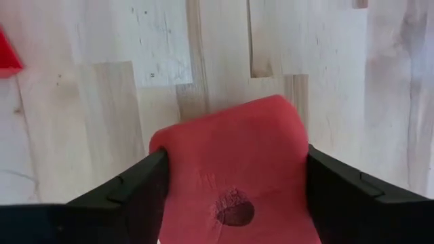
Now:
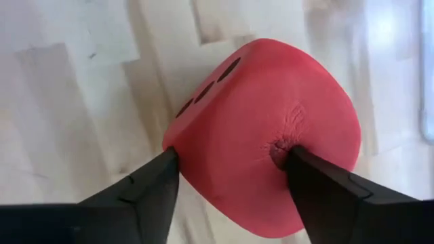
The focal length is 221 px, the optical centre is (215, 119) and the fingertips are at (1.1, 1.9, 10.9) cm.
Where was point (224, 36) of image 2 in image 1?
[274, 74]
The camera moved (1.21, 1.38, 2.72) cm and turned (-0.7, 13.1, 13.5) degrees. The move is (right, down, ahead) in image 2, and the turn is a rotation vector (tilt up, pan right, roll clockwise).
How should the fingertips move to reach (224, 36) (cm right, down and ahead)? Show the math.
Same point in image 1: (274, 74)
Lens distortion: small
With the camera's turn undone = (274, 74) rotated by (0.7, -13.1, -13.5) degrees = (211, 66)
Parallax in y = 66 - 36 = 30 px
Pixels from centre = 66 - 119 = -53 px
Depth = (focal length × move down - pixels from centre × move ahead) / parallax = (221 × 1.38 - (-53) × 2.72) / 30 = (304.98 - (-144.16)) / 30 = 449.14 / 30 = 15.0 cm
Right of the camera = (x - centre x) × depth / focal length = (224 - 215) × 15.0 / 221 = 0.6 cm
Down from the camera = (y - centre y) × depth / focal length = (36 - 119) × 15.0 / 221 = -5.6 cm
From the fingertips = (right, down, depth) - fingertips = (0.6, -5.6, 15.0) - (1.1, 1.9, 10.9) = (-0.5, -7.5, 4.1) cm
Between the fingers? no
